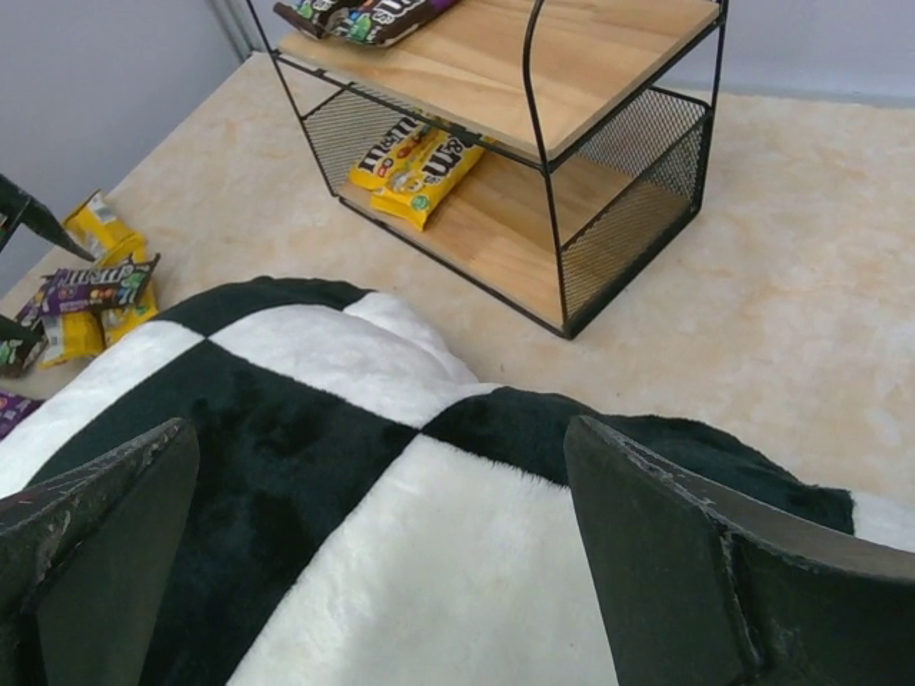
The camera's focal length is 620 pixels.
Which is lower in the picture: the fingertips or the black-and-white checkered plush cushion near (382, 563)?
the black-and-white checkered plush cushion near (382, 563)

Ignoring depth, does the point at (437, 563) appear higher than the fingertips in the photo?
no

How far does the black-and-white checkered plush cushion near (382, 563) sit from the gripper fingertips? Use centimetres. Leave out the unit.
7.8

